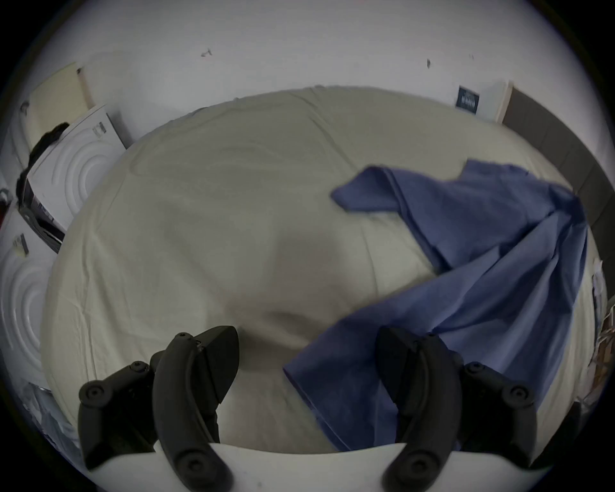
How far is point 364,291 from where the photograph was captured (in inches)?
4.40

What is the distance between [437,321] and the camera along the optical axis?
88 mm

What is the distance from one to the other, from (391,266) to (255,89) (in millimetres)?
890

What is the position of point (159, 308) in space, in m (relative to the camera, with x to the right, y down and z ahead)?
(-0.122, 0.051, 0.112)

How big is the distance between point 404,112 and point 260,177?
0.394m

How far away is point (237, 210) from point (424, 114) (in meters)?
0.508

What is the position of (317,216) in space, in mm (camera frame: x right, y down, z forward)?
(8, -25, 147)

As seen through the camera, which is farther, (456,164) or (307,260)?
(456,164)

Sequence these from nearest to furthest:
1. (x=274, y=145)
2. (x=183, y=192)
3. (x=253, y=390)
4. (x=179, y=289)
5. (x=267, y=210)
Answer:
(x=253, y=390) < (x=179, y=289) < (x=267, y=210) < (x=183, y=192) < (x=274, y=145)

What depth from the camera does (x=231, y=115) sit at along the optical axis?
1.161ft

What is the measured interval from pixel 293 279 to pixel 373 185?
10.2 centimetres

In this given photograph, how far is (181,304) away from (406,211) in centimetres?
19.3

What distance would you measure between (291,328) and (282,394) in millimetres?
42

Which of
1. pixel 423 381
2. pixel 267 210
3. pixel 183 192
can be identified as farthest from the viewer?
pixel 183 192

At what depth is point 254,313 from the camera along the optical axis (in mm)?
109

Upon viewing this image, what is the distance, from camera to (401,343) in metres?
0.072

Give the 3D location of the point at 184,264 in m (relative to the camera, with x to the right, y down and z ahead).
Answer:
(-0.104, 0.015, 0.131)

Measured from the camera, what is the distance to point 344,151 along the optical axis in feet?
0.663

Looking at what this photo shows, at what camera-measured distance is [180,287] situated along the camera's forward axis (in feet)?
0.396

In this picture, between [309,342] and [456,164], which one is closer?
[309,342]

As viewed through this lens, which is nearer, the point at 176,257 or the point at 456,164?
the point at 176,257

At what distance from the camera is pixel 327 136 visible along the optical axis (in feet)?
0.745

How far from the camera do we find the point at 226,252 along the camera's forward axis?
0.134m
